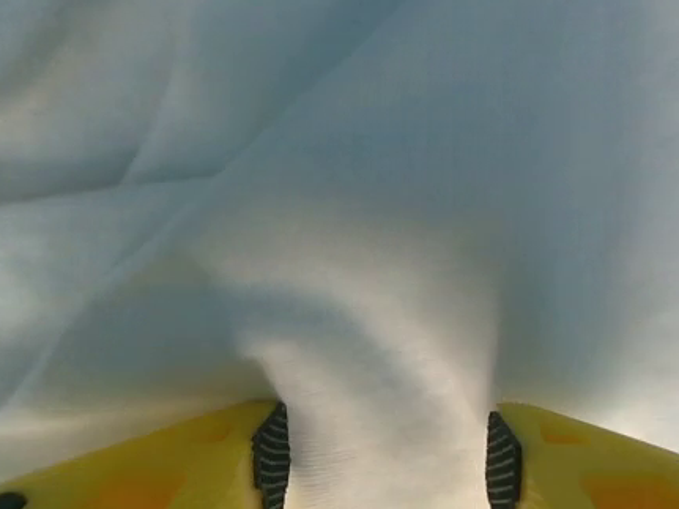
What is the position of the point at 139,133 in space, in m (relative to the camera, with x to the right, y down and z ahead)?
(-0.025, -0.015, 0.078)

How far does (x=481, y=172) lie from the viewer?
86mm

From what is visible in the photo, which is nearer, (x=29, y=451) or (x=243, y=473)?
(x=243, y=473)

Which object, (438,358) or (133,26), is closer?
(133,26)

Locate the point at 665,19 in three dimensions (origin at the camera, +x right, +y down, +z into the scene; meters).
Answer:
(0.045, -0.032, 0.079)

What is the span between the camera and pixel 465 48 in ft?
0.255

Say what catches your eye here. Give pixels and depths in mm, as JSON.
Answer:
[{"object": "white t-shirt", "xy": [393, 145], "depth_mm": 82}]

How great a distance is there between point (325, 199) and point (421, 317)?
0.97 inches

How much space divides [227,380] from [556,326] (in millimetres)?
52

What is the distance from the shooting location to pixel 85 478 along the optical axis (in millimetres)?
71

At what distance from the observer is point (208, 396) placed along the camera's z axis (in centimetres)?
9.4

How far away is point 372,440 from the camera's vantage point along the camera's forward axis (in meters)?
0.103

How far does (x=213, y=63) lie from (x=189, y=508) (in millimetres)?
50

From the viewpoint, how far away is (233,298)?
8.9 centimetres

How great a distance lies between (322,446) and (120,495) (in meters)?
0.038

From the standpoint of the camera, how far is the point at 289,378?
0.096m

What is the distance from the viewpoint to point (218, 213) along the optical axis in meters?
0.084

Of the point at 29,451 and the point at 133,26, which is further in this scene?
the point at 29,451
